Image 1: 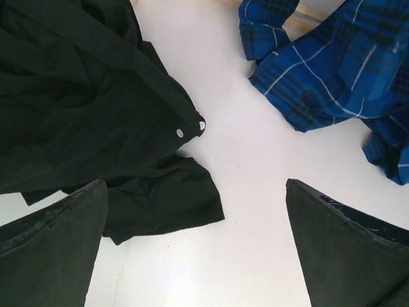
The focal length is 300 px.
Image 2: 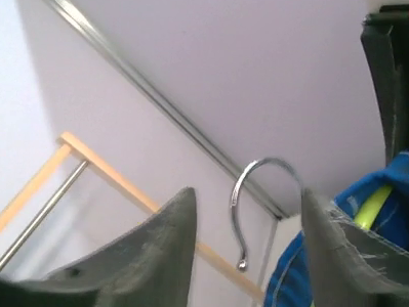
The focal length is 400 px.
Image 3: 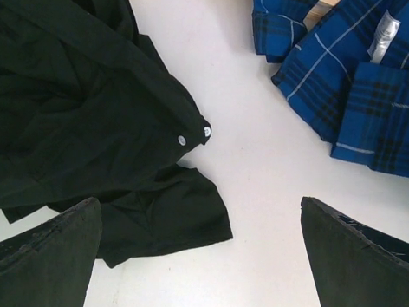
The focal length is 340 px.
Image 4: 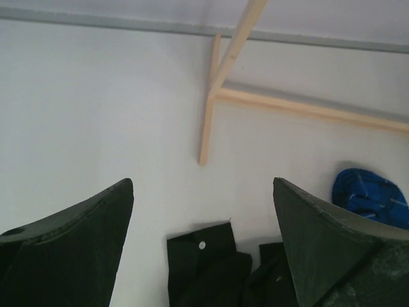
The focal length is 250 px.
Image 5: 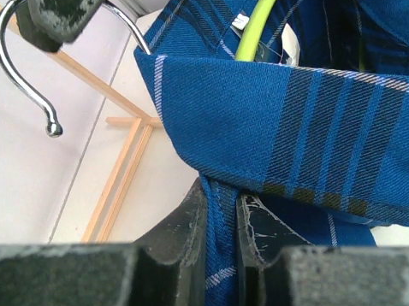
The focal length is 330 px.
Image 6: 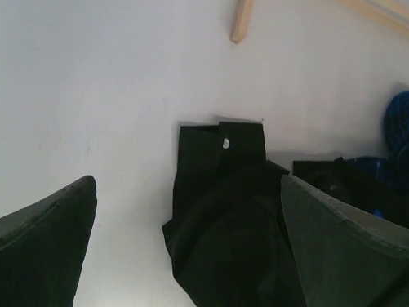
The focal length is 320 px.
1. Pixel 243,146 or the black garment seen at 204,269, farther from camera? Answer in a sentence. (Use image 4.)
It would be pixel 243,146.
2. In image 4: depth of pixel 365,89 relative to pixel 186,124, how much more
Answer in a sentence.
Depth difference is 4.2 in.
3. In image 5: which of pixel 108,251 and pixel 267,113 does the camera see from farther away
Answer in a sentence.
That would be pixel 267,113.
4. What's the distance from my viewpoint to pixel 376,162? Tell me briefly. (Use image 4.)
Approximately 21.4 in.
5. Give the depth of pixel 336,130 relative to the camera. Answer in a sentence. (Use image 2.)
The camera is 36.3 in from pixel 336,130.
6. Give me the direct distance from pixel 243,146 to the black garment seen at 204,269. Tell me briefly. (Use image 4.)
9.2 in or so.
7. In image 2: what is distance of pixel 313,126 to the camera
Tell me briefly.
36.9 in or so.
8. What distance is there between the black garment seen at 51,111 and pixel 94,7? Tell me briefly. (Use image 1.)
Around 5.3 in.
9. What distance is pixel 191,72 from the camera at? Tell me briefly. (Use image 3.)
Depth: 16.8 in.
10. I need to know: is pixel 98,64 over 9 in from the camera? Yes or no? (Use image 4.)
Yes
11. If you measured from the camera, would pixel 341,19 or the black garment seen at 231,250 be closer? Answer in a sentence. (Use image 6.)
It looks like the black garment seen at 231,250 is nearer.
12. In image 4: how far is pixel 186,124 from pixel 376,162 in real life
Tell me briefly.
Roughly 16.7 in in a straight line.
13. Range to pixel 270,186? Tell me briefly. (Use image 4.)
Somewhere near 18.9 in.
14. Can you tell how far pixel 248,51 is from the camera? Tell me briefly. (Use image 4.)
21.4 in, roughly.
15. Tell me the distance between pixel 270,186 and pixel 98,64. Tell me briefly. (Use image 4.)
15.9 in or so.
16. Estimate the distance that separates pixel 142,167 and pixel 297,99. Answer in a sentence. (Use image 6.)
I'd say 9.5 in.
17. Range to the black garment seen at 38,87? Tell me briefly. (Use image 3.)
Looks like 12.6 in.
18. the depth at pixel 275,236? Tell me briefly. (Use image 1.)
Depth: 15.1 in.
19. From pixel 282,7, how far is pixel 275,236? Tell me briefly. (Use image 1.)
Straight line: 13.2 in.
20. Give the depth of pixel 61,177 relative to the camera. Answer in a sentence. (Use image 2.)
I'd estimate 31.8 in.
